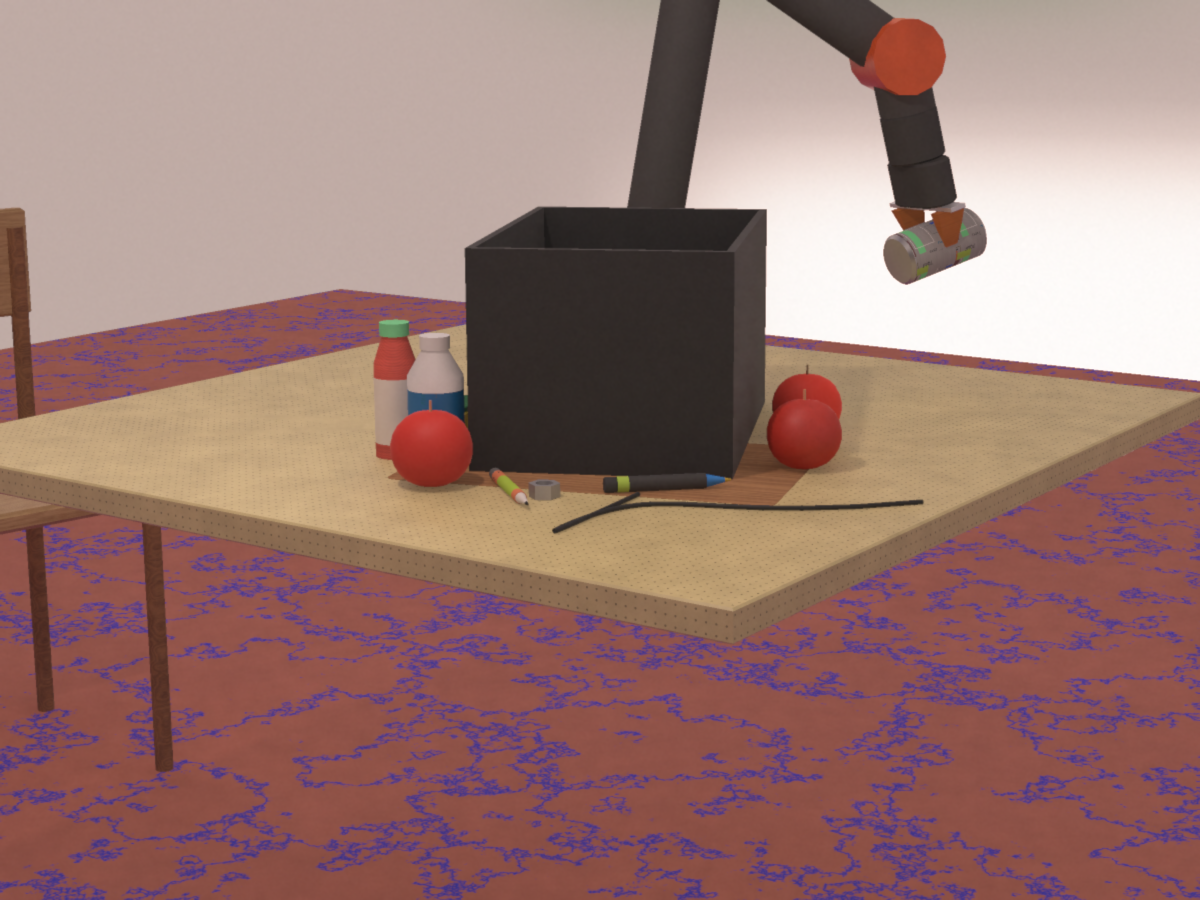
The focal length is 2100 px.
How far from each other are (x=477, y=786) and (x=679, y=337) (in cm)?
139.0

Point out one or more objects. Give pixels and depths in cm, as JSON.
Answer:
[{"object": "nut", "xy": [544, 489], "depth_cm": 194.3}, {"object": "can", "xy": [930, 251], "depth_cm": 262.1}]

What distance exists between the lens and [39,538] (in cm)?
348.9

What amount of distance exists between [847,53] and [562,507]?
0.910 meters

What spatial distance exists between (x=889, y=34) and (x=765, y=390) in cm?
46.5

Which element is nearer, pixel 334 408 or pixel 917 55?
pixel 334 408

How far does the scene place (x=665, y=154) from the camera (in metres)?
2.538

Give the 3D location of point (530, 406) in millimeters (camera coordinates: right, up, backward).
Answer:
(-68, 42, -2037)

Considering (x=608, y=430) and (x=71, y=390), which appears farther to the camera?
(x=71, y=390)

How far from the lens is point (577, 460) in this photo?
2041mm

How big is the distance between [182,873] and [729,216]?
1.250 meters

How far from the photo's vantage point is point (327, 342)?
23.481 ft

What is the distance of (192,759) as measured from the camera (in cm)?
333.1

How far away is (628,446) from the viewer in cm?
203.0

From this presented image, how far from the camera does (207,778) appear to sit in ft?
10.666

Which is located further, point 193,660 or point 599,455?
point 193,660

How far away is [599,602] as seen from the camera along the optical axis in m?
1.683

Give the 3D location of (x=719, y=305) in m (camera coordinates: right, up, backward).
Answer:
(0.113, 0.137, -1.986)
